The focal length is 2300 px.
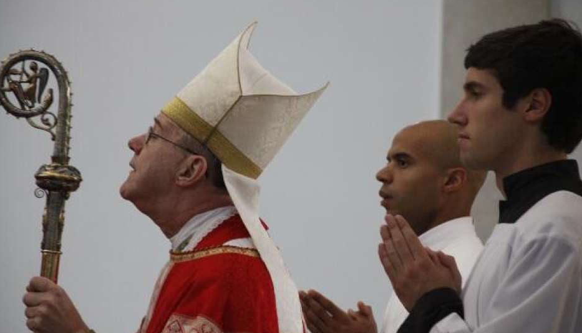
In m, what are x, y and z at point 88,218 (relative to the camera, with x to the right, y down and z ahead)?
(-1.25, 0.32, 14.20)

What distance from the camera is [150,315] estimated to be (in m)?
6.81

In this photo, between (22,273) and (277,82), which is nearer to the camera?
(277,82)

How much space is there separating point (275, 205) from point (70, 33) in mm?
1778

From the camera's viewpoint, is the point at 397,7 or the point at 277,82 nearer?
the point at 277,82

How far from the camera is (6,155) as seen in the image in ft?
47.1

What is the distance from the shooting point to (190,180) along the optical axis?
7187 millimetres

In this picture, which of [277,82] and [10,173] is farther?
[10,173]

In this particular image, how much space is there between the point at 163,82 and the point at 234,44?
22.3ft

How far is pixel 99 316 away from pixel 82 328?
7047mm

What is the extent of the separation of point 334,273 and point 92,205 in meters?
1.58

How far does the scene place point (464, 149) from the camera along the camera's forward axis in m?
6.16

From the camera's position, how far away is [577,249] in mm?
5533

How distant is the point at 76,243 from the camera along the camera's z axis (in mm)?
14161

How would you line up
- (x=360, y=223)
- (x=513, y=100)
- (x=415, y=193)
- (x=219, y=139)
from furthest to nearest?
1. (x=360, y=223)
2. (x=415, y=193)
3. (x=219, y=139)
4. (x=513, y=100)

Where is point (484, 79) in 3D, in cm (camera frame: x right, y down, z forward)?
(52, -23, 622)

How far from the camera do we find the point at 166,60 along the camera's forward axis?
47.4ft

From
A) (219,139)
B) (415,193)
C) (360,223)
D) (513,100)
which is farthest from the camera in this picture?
(360,223)

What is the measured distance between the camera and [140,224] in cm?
1420

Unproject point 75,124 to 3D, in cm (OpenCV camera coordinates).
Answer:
(-135, -26, 1440)

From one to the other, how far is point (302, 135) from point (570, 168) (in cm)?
822

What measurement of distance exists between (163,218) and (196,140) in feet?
0.94

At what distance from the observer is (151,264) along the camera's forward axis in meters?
14.1
